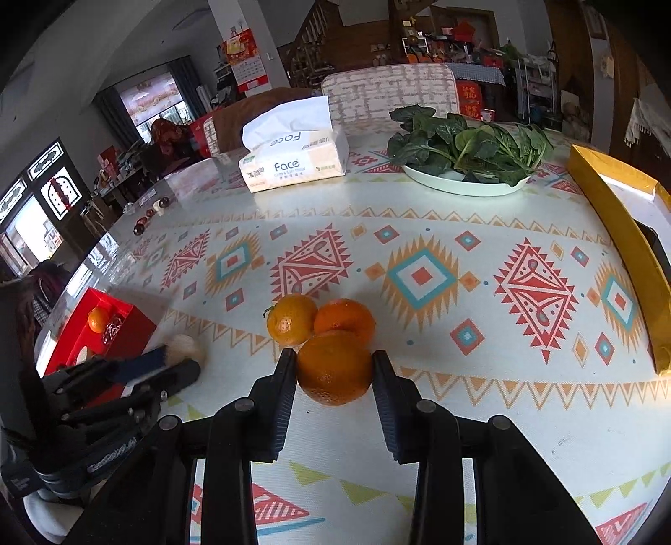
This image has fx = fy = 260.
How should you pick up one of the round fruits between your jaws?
Grip it gently around its middle, without squeezing hard.

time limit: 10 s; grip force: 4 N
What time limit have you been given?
10 seconds.

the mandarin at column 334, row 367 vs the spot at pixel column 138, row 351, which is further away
the spot at pixel column 138, row 351

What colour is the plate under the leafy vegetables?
The plate is white.

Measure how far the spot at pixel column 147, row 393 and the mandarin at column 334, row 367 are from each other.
11.4 cm

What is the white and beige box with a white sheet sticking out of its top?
A box of facial tissues.

